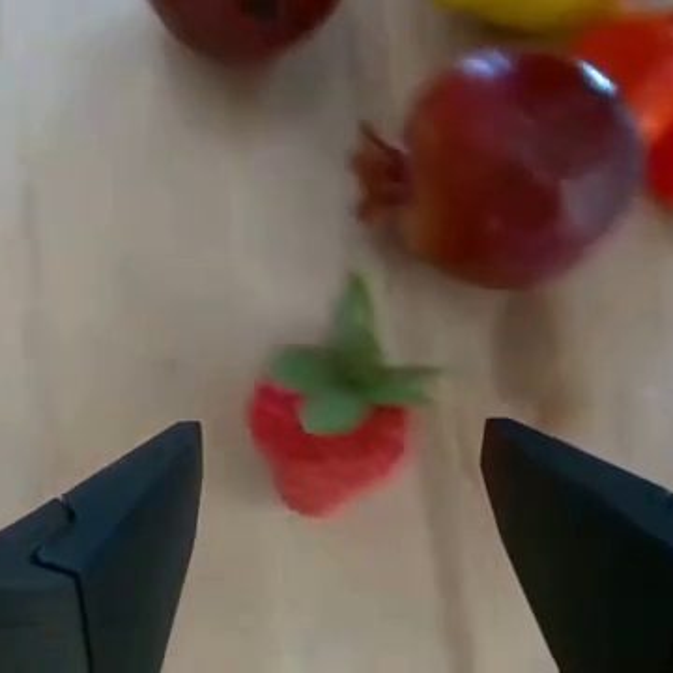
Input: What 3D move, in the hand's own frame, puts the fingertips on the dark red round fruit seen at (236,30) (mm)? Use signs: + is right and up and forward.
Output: -23, 70, 37
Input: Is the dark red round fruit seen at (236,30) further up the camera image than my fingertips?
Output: yes
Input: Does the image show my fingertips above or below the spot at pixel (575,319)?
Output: below
